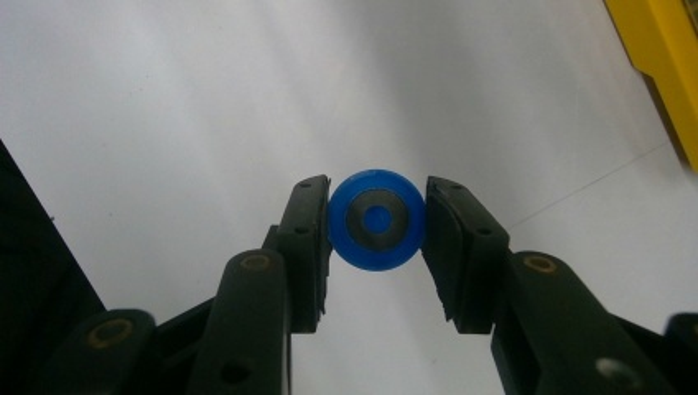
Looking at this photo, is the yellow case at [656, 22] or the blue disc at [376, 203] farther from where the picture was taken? the yellow case
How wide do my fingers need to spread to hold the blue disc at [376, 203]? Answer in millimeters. around 24mm
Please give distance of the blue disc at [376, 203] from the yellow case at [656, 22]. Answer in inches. around 8in
